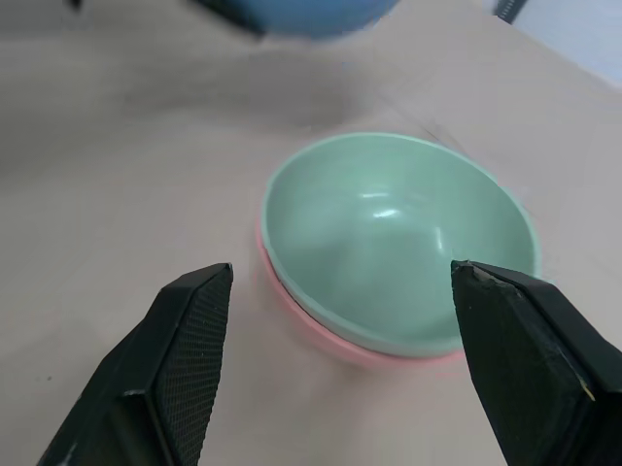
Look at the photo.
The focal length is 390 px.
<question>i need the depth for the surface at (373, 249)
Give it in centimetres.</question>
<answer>24 centimetres</answer>
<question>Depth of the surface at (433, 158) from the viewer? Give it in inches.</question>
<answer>10 inches</answer>
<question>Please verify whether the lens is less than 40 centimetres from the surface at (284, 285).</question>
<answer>Yes</answer>
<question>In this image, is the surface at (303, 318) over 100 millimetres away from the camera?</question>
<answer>Yes</answer>
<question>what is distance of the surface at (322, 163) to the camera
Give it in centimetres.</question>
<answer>23 centimetres</answer>
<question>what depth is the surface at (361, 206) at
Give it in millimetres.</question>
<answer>254 millimetres</answer>
